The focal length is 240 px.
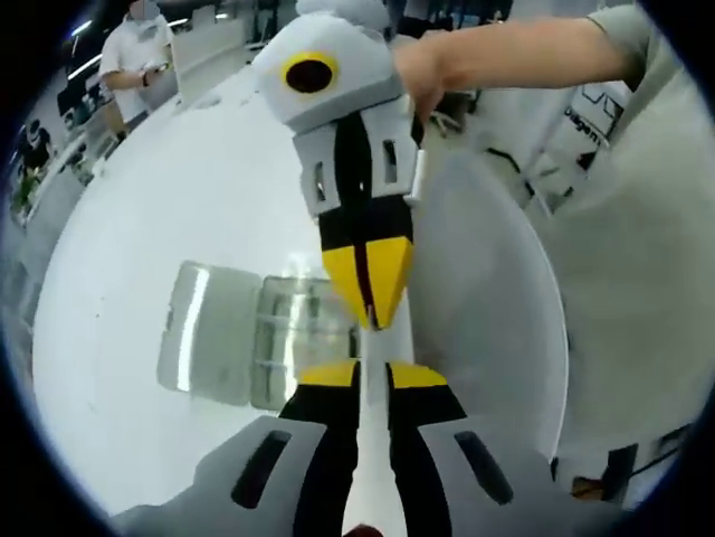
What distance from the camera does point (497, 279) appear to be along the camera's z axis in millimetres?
271

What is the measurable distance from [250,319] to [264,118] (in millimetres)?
619

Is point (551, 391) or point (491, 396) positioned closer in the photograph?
point (551, 391)

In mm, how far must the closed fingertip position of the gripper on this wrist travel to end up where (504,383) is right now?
190

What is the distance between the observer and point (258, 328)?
0.25 m

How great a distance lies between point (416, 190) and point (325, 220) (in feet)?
0.17

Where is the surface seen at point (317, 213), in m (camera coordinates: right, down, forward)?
(-0.029, -0.027, 0.134)

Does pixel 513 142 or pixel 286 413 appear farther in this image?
pixel 513 142

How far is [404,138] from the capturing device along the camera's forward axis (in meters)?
0.11

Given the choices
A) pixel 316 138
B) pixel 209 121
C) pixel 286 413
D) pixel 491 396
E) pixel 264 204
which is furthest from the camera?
pixel 209 121

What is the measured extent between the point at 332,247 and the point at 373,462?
0.28 m

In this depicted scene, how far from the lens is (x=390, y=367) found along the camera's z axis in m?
0.10

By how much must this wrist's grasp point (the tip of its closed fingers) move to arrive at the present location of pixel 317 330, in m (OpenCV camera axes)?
(-0.063, 0.042, 0.176)

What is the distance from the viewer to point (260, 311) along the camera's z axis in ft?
0.85

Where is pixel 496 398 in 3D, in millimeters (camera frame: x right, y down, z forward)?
(140, 151, 199)

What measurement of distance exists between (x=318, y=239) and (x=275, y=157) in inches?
10.23

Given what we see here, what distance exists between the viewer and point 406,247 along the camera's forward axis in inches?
4.60

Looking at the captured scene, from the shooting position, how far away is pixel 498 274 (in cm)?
27.1

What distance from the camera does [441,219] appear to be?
0.36 m

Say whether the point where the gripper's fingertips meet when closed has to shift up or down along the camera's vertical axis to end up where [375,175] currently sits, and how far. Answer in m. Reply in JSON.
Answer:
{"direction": "up", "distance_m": 0.096}

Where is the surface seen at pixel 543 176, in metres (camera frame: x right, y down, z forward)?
(1.340, -0.642, 1.362)

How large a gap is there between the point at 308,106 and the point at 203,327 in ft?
0.86

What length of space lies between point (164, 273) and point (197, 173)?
26.6 cm

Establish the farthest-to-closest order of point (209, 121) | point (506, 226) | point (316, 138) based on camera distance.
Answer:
point (209, 121) > point (506, 226) > point (316, 138)

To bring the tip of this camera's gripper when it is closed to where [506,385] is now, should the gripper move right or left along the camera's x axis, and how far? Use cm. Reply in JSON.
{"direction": "right", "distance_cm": 15.3}

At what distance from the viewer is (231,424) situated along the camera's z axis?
21.3 centimetres
